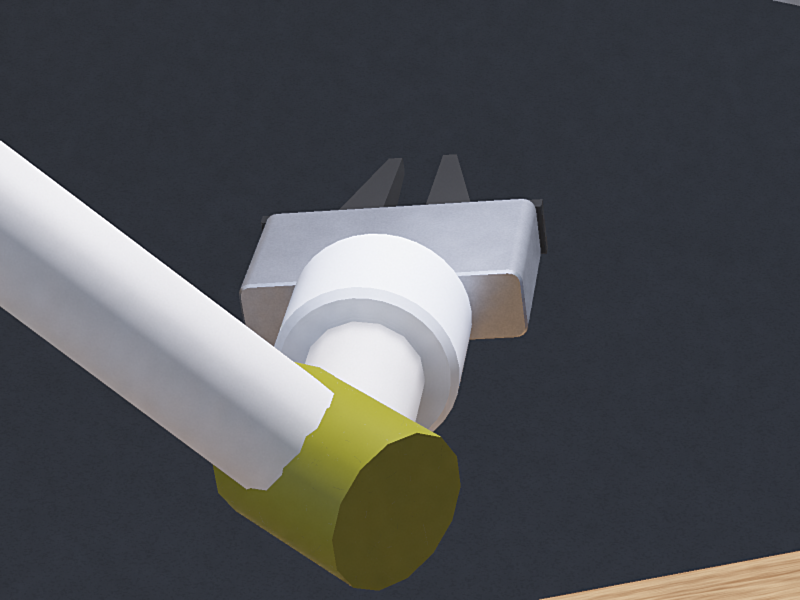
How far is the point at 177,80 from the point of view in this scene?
3.646 metres

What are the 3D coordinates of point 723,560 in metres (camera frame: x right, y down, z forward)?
(0.320, 0.258, 2.554)

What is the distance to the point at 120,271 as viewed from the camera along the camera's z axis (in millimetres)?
860

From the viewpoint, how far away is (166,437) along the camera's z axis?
2.709 m

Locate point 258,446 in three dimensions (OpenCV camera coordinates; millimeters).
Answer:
(-48, 49, 867)

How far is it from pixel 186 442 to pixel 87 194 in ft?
7.928

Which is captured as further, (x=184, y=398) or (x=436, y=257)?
(x=436, y=257)

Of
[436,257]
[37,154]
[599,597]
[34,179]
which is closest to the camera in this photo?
[34,179]

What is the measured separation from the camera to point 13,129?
135.64 inches

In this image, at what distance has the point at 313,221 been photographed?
1.043 metres

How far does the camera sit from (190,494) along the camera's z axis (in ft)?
8.550

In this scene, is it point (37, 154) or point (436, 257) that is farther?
point (37, 154)

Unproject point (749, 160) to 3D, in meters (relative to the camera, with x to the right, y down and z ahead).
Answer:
(0.475, -0.190, 3.509)

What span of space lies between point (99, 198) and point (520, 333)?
230.8 centimetres

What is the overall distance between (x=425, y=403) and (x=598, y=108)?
107.29 inches

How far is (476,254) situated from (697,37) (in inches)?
118.32

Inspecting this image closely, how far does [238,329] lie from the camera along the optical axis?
2.872ft

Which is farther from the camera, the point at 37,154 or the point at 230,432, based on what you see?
the point at 37,154

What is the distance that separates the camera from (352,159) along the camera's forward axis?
342.5 centimetres

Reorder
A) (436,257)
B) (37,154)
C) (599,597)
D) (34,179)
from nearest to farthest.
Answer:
(34,179), (436,257), (599,597), (37,154)

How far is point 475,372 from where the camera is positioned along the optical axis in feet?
9.477

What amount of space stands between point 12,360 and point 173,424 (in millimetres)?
2004
